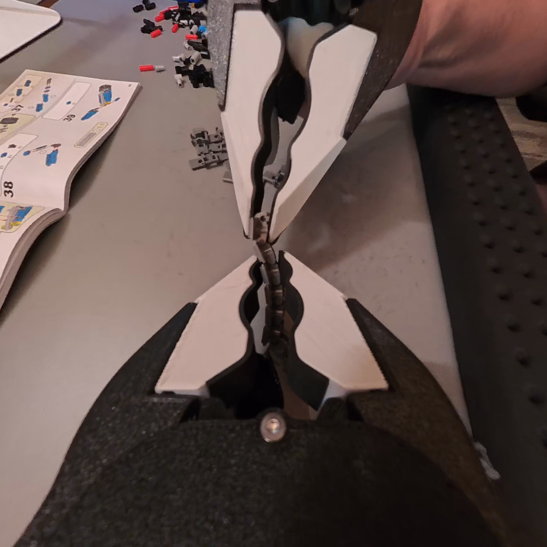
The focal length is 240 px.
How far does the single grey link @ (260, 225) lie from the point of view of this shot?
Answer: About 5.1 in.
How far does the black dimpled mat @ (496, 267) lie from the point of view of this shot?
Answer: About 6.9 in.
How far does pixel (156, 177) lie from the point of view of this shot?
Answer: About 8.6 in.
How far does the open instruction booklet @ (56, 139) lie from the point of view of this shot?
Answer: About 8.5 in.
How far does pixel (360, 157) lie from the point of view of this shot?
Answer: About 9.7 in.
